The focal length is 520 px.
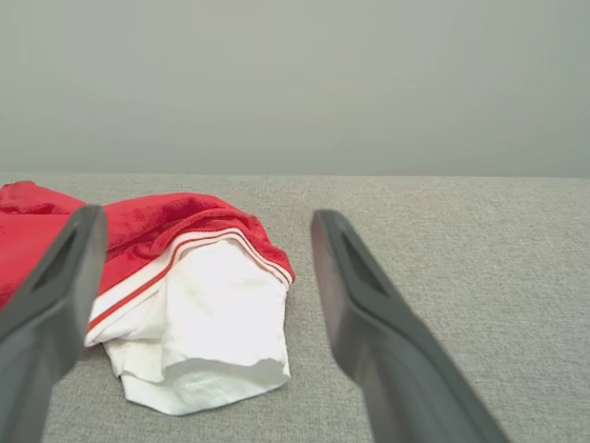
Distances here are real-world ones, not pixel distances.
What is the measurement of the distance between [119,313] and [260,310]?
0.257 feet

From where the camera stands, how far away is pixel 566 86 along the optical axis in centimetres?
63.6

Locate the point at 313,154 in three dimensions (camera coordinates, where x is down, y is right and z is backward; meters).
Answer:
(-0.088, 0.024, -0.695)

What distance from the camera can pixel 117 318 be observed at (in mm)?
278

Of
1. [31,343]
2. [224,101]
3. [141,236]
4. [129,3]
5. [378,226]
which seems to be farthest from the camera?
[224,101]

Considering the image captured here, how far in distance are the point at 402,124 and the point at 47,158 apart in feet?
1.64

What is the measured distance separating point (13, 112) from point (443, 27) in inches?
22.67

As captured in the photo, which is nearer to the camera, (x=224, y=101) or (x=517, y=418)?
(x=517, y=418)

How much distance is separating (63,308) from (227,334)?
0.605ft

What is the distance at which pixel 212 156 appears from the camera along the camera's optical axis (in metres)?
0.70

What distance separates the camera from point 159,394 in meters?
0.26

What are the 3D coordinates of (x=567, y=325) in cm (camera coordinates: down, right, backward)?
(5.7, 14.9, -32.8)

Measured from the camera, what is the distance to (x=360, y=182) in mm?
491

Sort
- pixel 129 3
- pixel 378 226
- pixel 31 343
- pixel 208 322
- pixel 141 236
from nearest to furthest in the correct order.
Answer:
pixel 31 343 < pixel 208 322 < pixel 141 236 < pixel 378 226 < pixel 129 3

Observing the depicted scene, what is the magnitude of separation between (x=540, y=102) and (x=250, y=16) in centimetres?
34.7

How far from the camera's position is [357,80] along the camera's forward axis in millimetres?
639

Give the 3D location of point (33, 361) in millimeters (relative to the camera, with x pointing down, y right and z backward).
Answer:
(21, -39, -74)

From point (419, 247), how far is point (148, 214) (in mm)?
192

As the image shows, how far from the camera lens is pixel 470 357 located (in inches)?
11.86

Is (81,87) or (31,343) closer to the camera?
(31,343)

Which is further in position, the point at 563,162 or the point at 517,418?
the point at 563,162

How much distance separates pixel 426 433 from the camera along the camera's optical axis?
70 millimetres

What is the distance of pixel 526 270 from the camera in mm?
370
